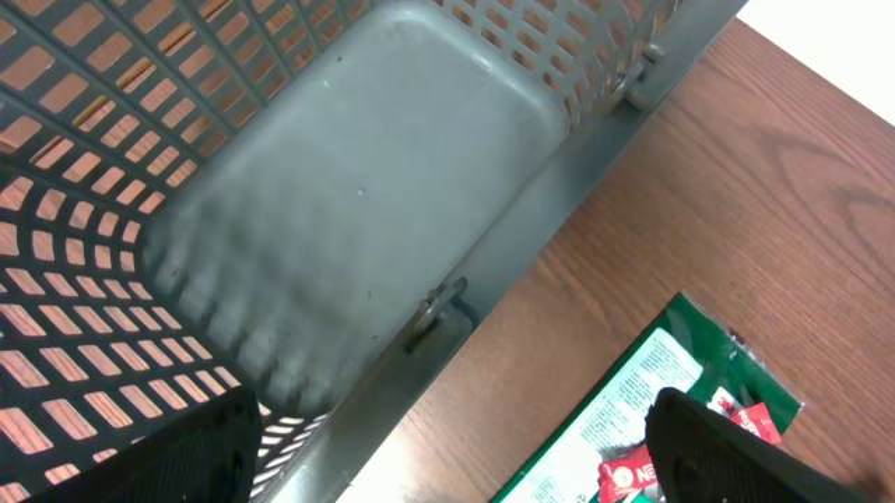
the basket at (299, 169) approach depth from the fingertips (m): 0.345
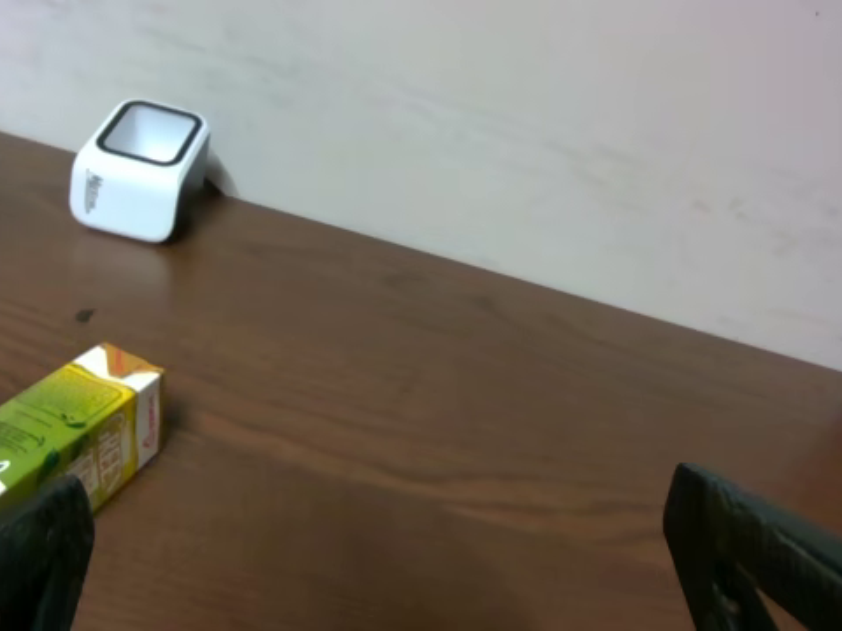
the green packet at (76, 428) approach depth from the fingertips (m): 0.116
